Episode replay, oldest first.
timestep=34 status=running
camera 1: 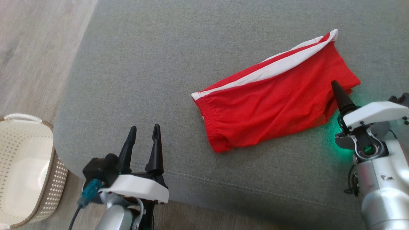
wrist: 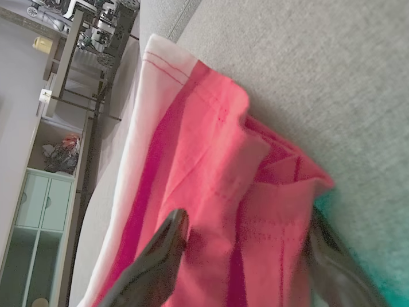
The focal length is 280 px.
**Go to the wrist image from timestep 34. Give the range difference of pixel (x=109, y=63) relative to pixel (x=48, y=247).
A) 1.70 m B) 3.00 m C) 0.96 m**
C

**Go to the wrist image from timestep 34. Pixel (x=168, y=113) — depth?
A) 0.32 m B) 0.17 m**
B

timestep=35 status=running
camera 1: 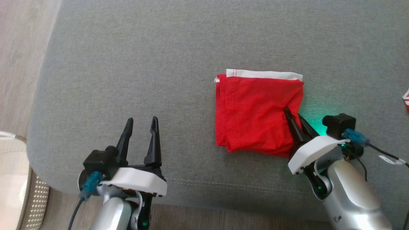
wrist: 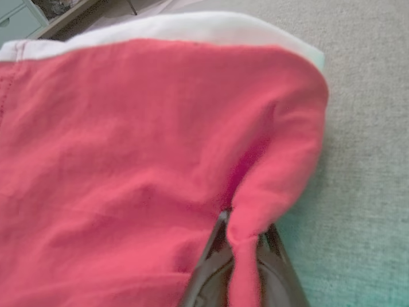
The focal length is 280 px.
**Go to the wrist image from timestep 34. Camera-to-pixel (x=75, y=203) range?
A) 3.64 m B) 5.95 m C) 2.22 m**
C

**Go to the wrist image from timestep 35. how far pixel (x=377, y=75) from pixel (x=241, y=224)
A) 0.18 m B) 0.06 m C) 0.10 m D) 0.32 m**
C

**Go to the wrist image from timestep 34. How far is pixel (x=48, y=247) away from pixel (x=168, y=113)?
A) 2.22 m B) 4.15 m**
A

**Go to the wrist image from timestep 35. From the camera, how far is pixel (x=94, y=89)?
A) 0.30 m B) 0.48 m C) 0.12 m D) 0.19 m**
C

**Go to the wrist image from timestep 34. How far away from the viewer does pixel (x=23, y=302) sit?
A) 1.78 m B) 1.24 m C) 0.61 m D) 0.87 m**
A

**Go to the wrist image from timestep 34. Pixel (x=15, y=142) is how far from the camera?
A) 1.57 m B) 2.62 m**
B

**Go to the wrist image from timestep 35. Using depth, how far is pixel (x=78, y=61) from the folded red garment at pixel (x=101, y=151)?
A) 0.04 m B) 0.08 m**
A

